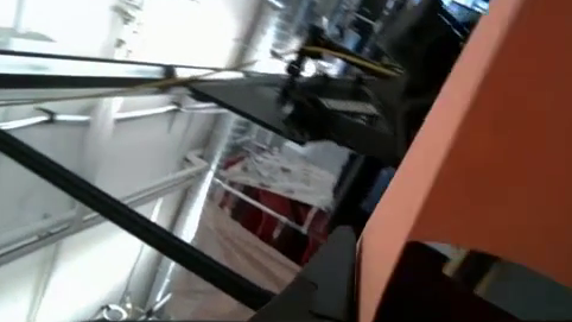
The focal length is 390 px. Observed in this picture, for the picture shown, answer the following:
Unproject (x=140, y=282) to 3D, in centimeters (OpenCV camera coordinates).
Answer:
(-183.3, 154.0, 500.1)

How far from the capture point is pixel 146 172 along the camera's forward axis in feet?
12.799

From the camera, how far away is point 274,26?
12.380 ft

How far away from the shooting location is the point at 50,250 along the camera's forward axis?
3.546 m

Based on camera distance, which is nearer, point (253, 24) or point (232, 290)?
point (232, 290)

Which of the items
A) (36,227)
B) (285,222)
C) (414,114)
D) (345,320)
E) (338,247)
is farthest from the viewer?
(36,227)

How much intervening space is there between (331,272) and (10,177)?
3428 millimetres

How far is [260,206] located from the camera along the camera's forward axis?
9.049 feet

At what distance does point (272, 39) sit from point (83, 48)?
6.067 feet

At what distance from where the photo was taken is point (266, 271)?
267.2cm

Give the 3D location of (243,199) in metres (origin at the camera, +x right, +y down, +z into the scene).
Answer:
(-0.298, 0.277, 2.826)

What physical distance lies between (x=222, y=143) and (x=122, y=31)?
2234 mm

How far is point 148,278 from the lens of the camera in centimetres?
499.1

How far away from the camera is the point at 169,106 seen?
3.692 meters

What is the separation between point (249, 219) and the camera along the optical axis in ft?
9.132

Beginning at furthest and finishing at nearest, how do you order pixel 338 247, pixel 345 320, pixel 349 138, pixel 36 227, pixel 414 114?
pixel 36 227 → pixel 349 138 → pixel 414 114 → pixel 338 247 → pixel 345 320

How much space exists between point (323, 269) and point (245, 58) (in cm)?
394.9

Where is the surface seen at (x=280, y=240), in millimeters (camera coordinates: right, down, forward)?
(-32, 547, 2650)

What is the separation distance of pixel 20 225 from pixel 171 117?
1504 mm

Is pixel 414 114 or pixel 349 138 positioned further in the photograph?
pixel 349 138

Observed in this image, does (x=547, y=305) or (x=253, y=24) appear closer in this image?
(x=547, y=305)

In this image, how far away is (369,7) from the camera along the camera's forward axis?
4499 mm

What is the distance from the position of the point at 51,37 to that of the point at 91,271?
279.2 cm
